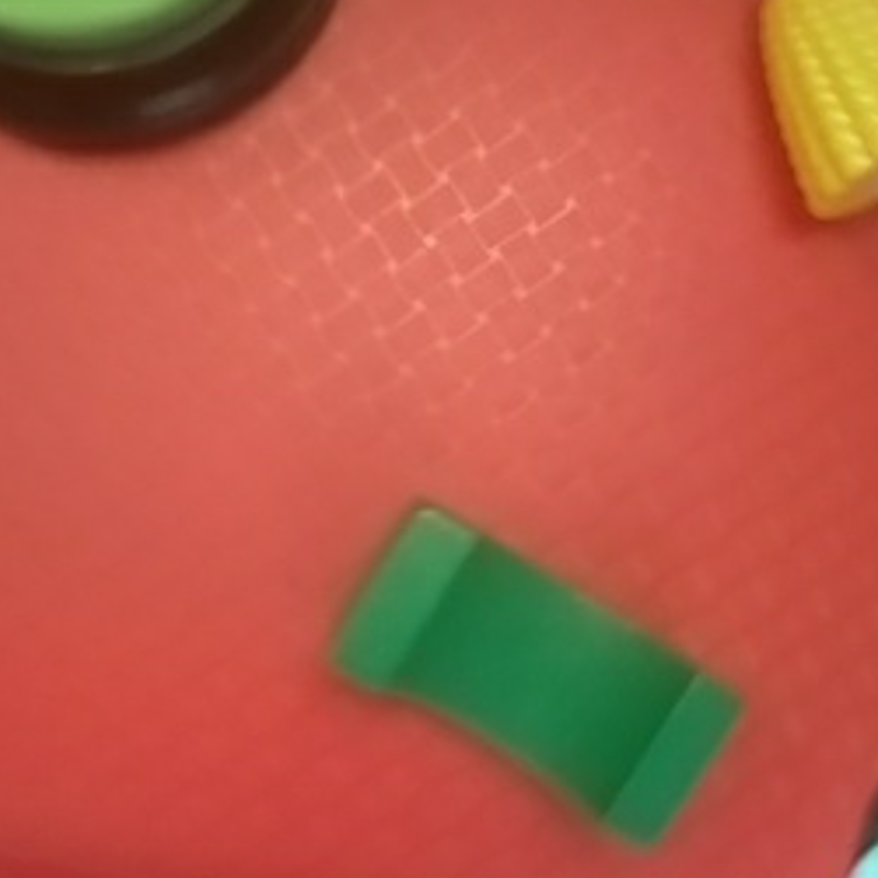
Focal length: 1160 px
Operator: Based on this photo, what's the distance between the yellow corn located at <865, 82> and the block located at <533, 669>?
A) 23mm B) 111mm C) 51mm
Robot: B) 111mm
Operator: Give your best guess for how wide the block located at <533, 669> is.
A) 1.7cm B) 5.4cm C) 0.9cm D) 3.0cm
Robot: D) 3.0cm
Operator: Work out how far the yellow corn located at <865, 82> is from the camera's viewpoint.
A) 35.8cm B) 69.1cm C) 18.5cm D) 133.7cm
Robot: C) 18.5cm
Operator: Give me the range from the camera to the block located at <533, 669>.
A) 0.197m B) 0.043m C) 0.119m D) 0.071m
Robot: A) 0.197m
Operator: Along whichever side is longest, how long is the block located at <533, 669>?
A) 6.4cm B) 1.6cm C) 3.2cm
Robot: A) 6.4cm
